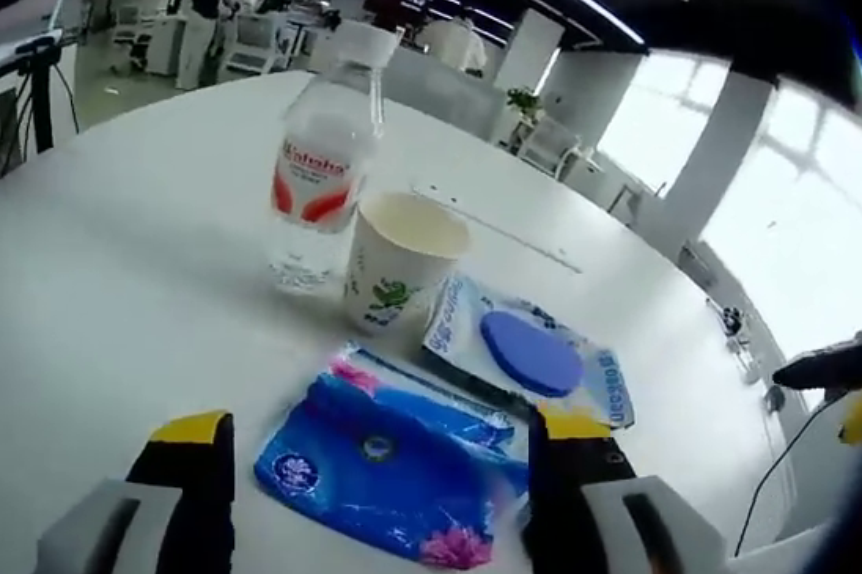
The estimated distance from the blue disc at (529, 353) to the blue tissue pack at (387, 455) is 16 cm.
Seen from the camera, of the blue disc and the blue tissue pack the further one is the blue disc.
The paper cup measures 6 cm across.
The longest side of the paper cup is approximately 9 cm.
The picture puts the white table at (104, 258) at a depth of 18 cm.
